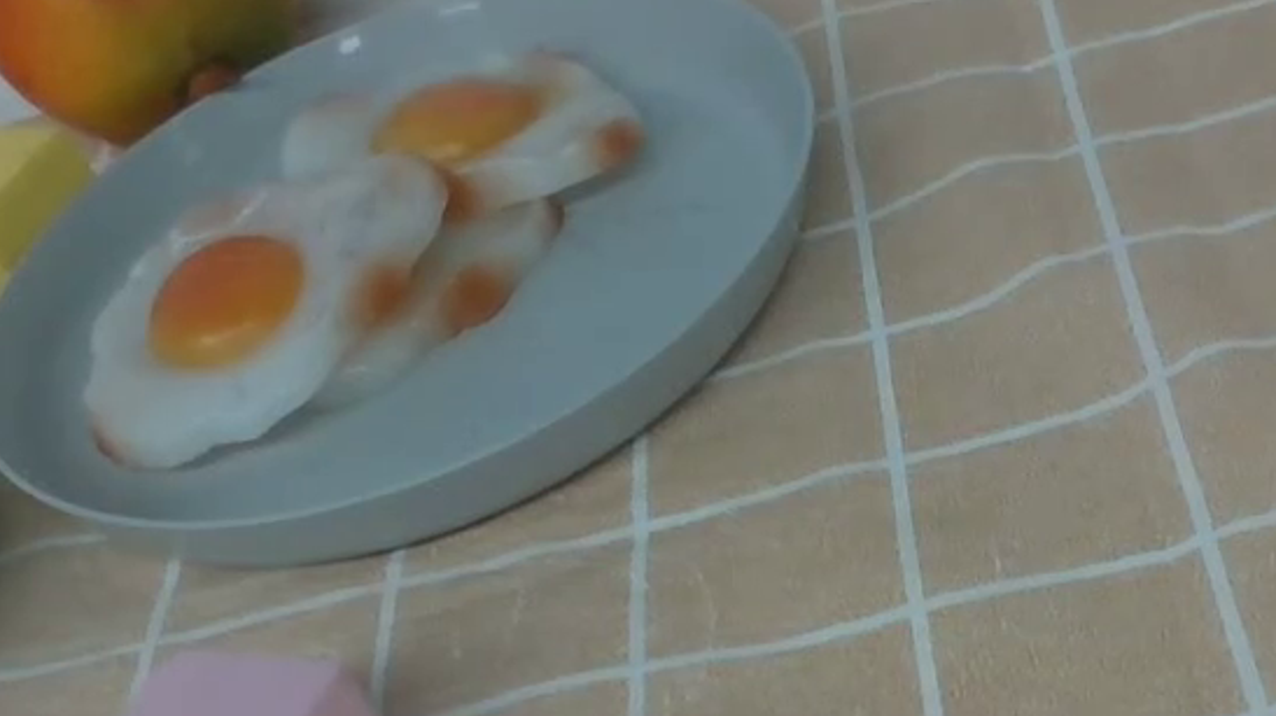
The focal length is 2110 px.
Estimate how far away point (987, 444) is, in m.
0.369
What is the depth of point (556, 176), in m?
0.451
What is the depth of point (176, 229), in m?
0.461
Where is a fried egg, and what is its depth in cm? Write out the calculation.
Pixel: (253, 295)
Opposite edges: (95, 437), (420, 163)
Span in pixels = sqrt((420 - 95)**2 + (437 - 163)**2) = 425 px
Real span ~ 8.8 cm
Depth = focal length * real span / span in pixels = 2110 * 8.8 / 425 = 43.7 cm
